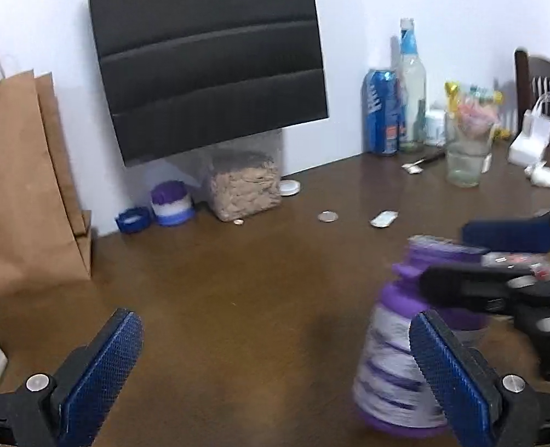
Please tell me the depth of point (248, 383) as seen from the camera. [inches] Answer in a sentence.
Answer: The camera is separated from point (248, 383) by 9.4in.
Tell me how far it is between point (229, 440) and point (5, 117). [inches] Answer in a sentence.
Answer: A string stretched from point (229, 440) to point (5, 117) would measure 15.8in.
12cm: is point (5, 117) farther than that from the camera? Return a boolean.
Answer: True
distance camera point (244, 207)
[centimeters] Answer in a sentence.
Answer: The range from the camera to point (244, 207) is 45.7cm.
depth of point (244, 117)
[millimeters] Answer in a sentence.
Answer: Measured from the camera, point (244, 117) is 366mm away.
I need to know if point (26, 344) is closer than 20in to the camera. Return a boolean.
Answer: True
